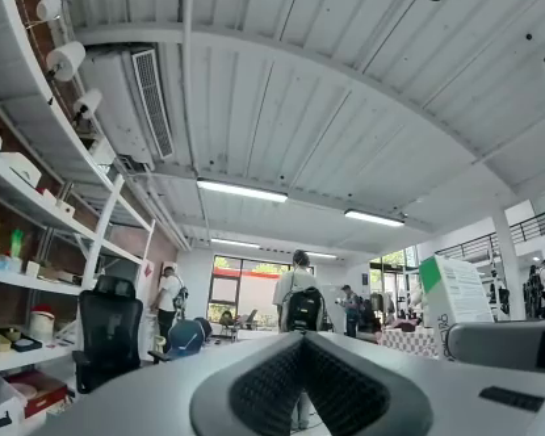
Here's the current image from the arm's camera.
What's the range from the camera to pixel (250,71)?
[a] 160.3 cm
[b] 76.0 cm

[a] 160.3 cm

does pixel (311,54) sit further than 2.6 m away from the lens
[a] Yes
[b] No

[b] No

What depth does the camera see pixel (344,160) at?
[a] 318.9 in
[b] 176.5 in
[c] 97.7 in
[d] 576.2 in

[c] 97.7 in

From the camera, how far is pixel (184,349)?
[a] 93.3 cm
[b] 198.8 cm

[b] 198.8 cm

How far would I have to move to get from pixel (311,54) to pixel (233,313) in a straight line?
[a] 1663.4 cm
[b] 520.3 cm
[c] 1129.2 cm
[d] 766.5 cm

[b] 520.3 cm

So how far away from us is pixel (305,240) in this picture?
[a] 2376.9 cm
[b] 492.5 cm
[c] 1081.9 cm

[b] 492.5 cm

